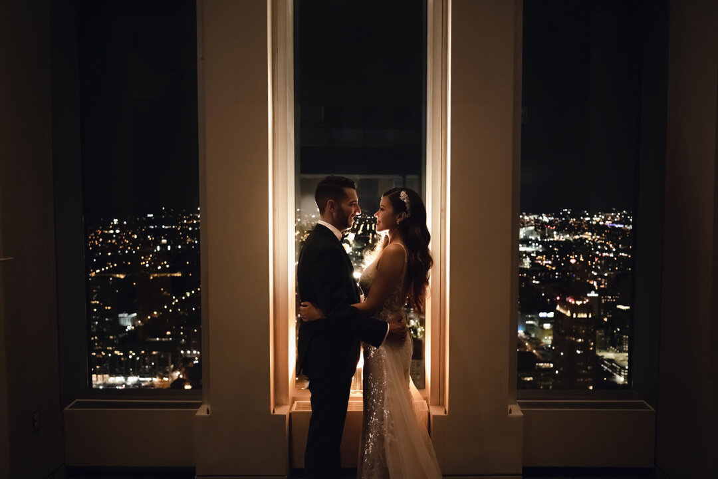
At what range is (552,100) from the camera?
265 cm

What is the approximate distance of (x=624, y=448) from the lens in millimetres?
2488

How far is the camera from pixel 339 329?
203 cm

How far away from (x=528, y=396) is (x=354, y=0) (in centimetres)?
295

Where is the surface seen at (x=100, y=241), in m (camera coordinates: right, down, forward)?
(-1.77, 0.02, 2.66)

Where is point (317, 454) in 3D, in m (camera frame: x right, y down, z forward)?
(-0.22, 1.12, 2.02)

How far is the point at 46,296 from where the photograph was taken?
92.5 inches

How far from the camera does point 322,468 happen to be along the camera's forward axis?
2.01 metres

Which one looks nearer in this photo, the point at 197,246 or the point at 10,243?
the point at 10,243

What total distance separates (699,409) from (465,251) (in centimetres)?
155

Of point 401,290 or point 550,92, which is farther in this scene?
point 550,92

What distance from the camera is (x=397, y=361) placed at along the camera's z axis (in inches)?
82.6

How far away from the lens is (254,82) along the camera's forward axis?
2203 millimetres

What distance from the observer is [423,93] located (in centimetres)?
261

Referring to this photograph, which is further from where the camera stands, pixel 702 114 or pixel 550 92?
pixel 550 92

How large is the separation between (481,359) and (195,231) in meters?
2.04

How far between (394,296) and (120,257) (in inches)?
76.1

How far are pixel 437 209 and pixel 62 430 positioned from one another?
2789mm

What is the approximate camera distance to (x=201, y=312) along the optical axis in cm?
252

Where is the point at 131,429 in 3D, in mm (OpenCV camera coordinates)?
(-1471, 1230, 2510)

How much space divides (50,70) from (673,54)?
3.75 m
